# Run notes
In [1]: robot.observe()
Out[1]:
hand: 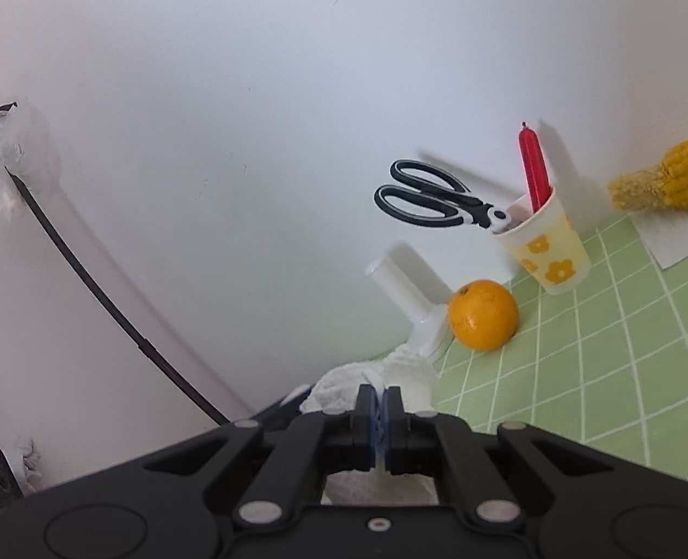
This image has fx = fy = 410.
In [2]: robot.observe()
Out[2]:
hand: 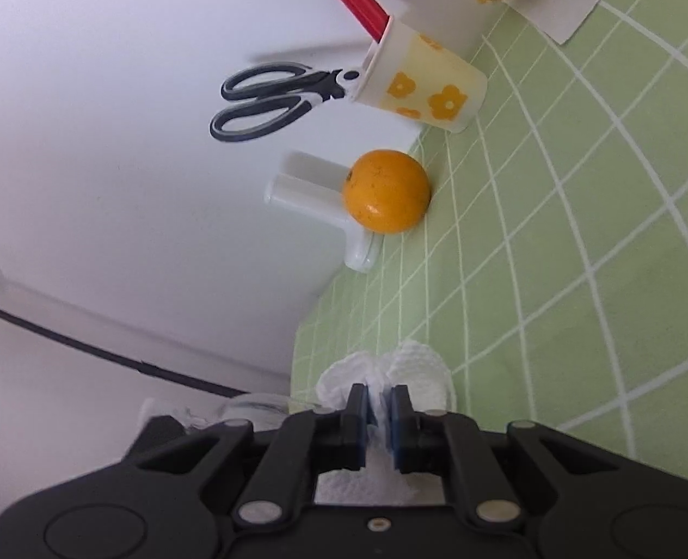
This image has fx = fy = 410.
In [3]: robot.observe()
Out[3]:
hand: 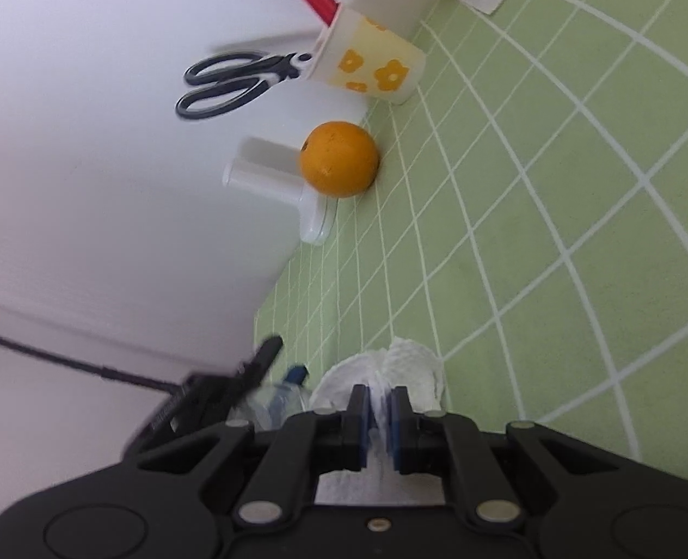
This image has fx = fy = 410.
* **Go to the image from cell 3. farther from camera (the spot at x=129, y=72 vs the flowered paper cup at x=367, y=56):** the spot at x=129, y=72
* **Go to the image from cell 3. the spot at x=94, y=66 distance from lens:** 324 millimeters
